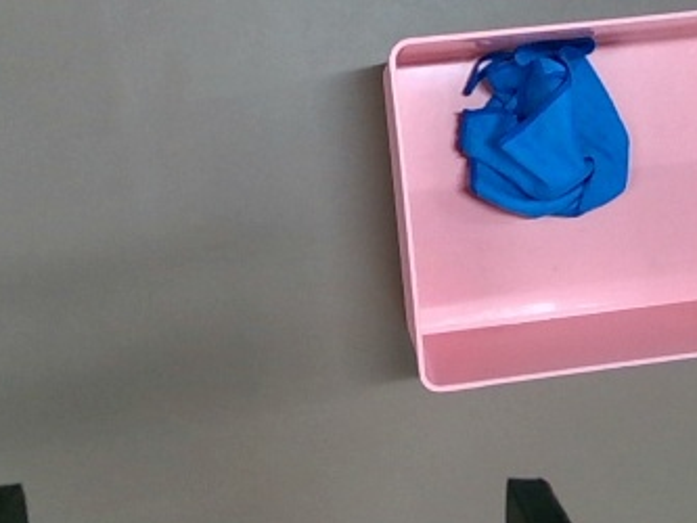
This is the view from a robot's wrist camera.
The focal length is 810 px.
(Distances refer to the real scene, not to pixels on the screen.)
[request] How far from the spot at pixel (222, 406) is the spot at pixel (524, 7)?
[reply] ~40.0 centimeters
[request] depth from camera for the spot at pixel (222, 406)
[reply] ~66.6 centimeters
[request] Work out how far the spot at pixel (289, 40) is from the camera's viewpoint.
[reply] ~61.5 centimeters
